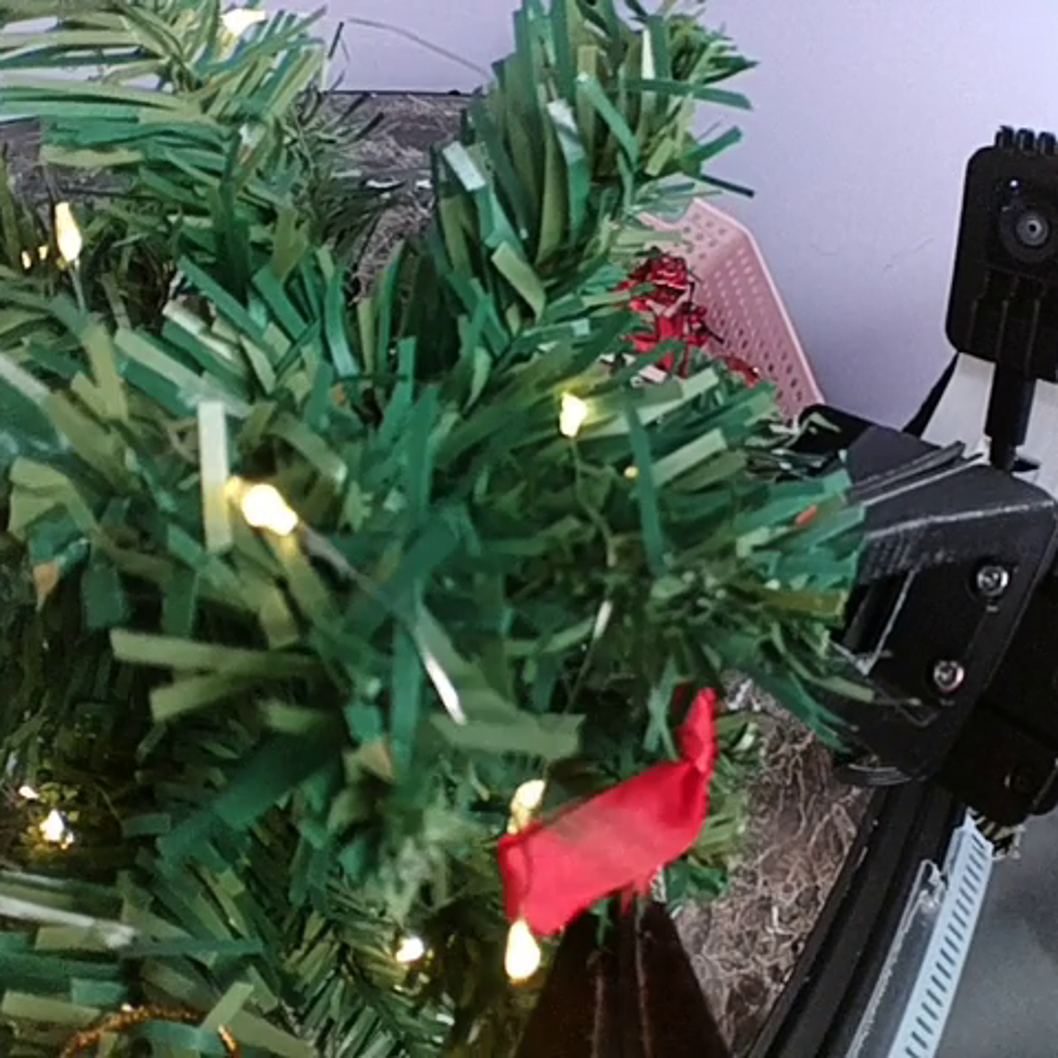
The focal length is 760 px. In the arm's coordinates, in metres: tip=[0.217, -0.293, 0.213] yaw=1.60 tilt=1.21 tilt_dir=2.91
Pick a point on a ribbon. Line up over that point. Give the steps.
Ribbon: at (609, 843)
Spot straight below the gripper: (305, 997)
Gap right in the image ≈ -0.012 m, ignoring height (the point only appears right of the landing spot because of the viewpoint)
Gap up in the image ≈ 0.007 m
Image right, in the arm's axes = (cos(yaw), sin(yaw)) = (cos(1.60), sin(1.60)) = (-0.029, 1.000)
Image up, in the arm's axes = (-sin(yaw), cos(yaw)) = (-1.000, -0.029)
Move = gap right * image right + gap up * image up = -0.012 * (-0.029, 1.000) + 0.007 * (-1.000, -0.029) = (-0.007, -0.012) m
New position = tip + move = (0.217, -0.293) + (-0.007, -0.012) = (0.210, -0.305) m
Length of the move = sqrt((-0.007)^2 + (-0.012)^2) = 0.014 m
Already lined up (within 0.02 m)? 0.014 < 0.02, so yes
